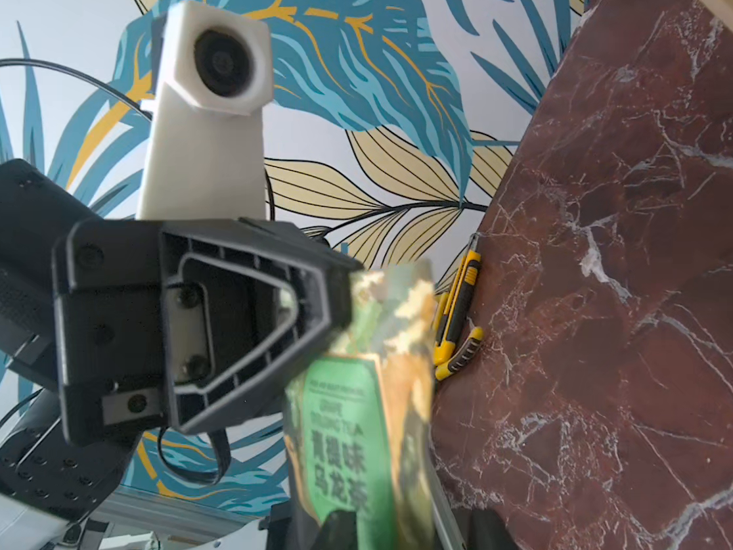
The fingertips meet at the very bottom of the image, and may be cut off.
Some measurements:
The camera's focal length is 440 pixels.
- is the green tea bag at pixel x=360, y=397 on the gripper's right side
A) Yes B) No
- B) No
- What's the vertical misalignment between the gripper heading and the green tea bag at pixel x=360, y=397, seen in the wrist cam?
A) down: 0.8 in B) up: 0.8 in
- B) up: 0.8 in
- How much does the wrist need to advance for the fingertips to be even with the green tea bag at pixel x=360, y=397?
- 0.6 in
